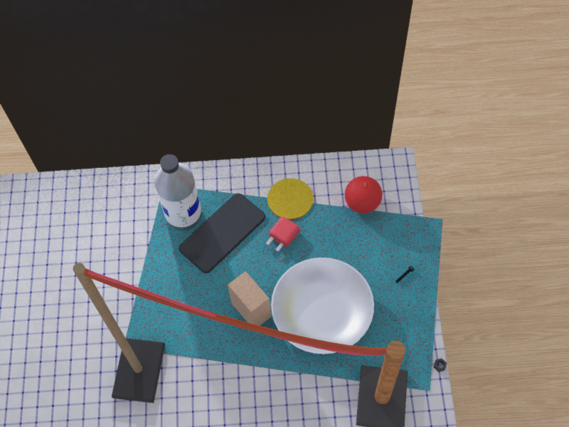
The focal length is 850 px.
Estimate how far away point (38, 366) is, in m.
1.471
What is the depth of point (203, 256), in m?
1.549
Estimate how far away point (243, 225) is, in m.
1.576
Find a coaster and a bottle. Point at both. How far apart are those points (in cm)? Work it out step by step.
Coaster: pixel (290, 198), depth ≈ 160.4 cm
Bottle: pixel (178, 193), depth ≈ 146.3 cm
Difference across the image ≈ 19.4 cm
Depth difference = 160.4 - 146.3 = 14.1 cm
Distance = √(difference across the image² + depth difference²) = √(19.4² + 14.1²) = 24.0 cm
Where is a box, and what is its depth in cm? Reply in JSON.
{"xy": [250, 299], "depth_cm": 142.3}
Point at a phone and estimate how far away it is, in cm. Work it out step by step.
Position in the image: (222, 233)
Edges: (191, 261), (252, 203)
Span in the image = √((252 - 191)² + (261 - 203)²) = 84 px
Physical span ≈ 15.8 cm
Depth = focal length × physical span / span in the image = 850 × 15.8 / 84 = 159.9 cm
